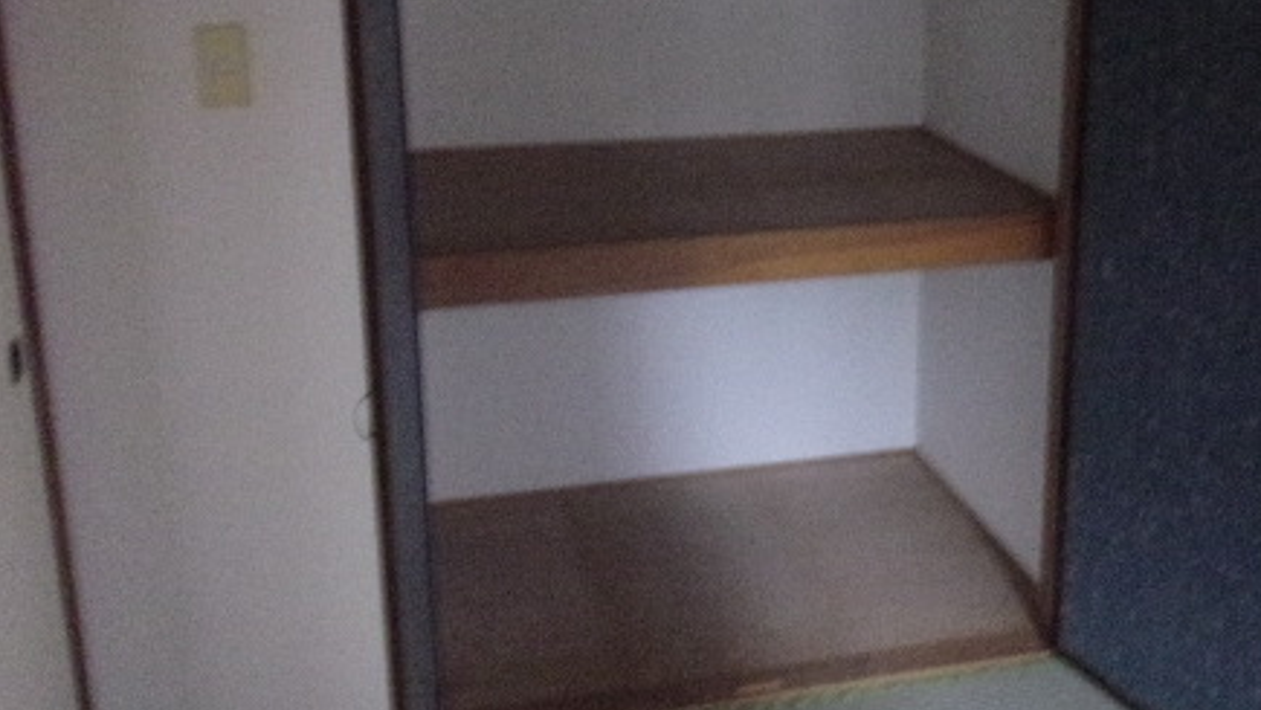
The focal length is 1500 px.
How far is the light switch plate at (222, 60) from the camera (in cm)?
214.8
